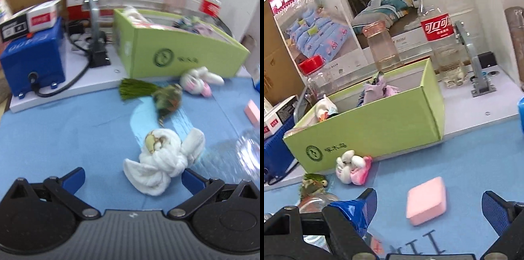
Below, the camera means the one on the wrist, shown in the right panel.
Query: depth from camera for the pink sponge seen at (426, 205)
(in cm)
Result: roughly 24 centimetres
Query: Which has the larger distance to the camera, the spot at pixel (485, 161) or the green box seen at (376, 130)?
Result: the green box seen at (376, 130)
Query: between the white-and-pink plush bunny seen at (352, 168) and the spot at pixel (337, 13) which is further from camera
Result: the spot at pixel (337, 13)
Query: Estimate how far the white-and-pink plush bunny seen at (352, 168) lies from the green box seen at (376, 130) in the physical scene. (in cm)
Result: roughly 7 centimetres
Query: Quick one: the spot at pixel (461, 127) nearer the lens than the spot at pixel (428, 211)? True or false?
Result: false
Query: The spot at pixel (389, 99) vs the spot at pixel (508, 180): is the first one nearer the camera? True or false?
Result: false
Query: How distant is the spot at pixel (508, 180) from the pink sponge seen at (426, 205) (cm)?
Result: roughly 10 centimetres
